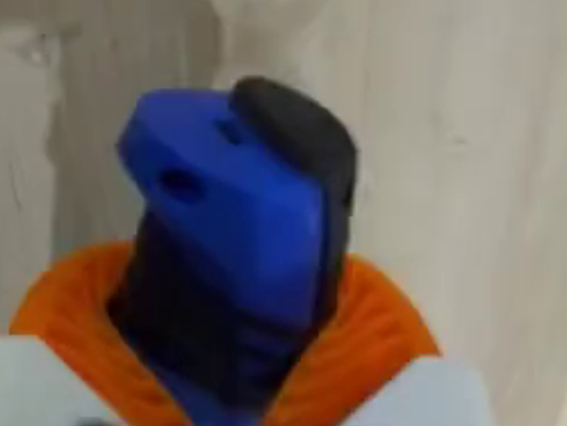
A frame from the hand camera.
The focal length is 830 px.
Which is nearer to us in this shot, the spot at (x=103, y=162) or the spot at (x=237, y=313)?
The spot at (x=237, y=313)
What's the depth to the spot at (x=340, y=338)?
5.3 in
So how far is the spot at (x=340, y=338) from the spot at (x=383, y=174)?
7.9 in
